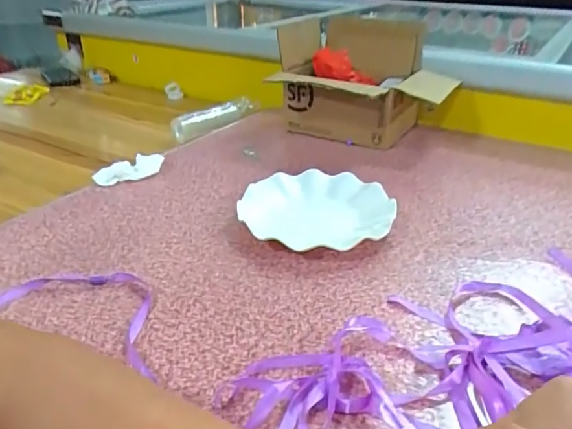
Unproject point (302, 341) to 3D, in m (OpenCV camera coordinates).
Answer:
(0.014, 0.109, 0.411)

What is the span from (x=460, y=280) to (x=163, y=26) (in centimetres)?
105.1

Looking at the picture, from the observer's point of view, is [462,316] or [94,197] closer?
[462,316]

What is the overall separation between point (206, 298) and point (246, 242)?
3.96 inches

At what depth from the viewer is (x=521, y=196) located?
62.2 cm

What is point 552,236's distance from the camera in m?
0.54

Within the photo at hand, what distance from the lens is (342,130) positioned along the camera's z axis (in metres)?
0.79

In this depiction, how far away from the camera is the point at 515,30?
1.58 m

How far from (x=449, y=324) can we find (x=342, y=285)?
0.357 ft

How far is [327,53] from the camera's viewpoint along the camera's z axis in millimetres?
767

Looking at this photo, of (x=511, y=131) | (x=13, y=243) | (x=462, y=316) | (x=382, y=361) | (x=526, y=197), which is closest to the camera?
(x=382, y=361)

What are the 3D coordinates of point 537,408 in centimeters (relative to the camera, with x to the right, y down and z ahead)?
(9.2, 7.1, 17.3)

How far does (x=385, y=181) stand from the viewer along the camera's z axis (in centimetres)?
67.9

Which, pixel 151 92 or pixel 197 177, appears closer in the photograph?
pixel 197 177

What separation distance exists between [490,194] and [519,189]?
0.04m

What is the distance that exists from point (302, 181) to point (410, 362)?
1.038ft

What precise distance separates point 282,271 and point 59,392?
0.28 m

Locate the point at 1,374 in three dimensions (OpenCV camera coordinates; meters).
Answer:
(-0.148, 0.084, 0.256)

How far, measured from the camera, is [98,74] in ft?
4.28

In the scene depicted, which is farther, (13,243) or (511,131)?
(511,131)

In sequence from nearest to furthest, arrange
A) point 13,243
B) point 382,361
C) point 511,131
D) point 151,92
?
point 382,361 < point 13,243 < point 511,131 < point 151,92

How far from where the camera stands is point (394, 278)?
484mm

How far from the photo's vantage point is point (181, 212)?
0.61m
